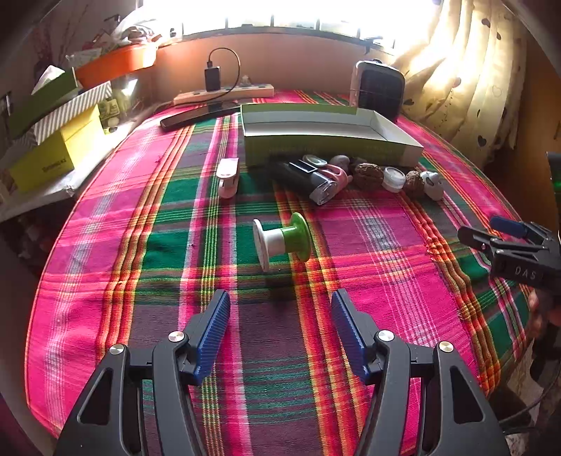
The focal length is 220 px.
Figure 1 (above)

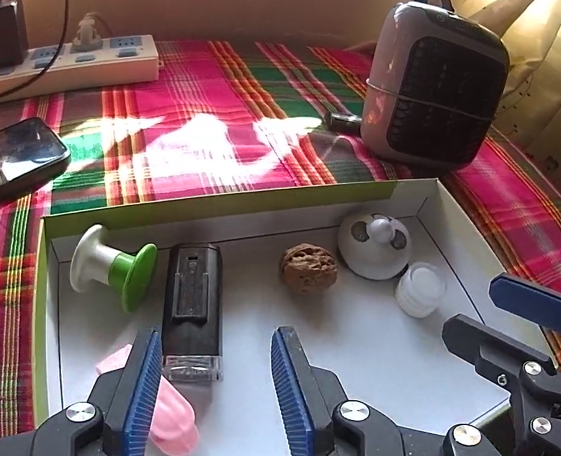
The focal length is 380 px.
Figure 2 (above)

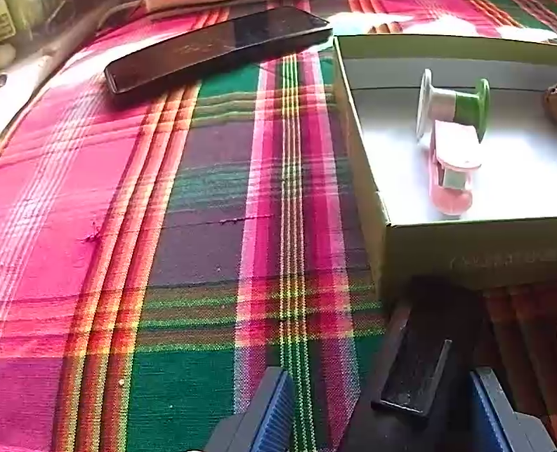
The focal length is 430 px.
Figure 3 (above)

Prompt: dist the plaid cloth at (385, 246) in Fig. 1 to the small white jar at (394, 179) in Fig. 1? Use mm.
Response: 86 mm

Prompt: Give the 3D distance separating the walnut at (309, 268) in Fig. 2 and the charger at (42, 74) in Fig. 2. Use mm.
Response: 289 mm

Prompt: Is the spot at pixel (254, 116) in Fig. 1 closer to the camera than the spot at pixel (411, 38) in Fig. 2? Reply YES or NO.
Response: NO

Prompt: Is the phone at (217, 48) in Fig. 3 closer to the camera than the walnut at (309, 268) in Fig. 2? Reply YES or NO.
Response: NO

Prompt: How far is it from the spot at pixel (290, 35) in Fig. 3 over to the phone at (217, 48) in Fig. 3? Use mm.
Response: 50 mm

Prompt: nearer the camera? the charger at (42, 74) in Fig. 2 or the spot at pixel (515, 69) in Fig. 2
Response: The charger at (42, 74) in Fig. 2

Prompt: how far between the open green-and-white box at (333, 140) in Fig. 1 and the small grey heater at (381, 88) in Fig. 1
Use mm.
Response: 270 mm

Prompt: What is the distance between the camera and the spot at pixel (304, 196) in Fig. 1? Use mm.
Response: 194 mm

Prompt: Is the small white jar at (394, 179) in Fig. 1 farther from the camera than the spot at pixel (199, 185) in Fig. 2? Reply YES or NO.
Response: NO

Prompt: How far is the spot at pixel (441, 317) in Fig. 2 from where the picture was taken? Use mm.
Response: 208 mm

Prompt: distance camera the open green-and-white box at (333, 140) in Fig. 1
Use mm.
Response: 212 mm

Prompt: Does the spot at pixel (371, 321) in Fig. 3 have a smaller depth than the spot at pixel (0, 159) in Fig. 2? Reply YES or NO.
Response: YES

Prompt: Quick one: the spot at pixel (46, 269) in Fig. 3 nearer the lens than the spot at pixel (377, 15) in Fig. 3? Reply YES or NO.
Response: YES

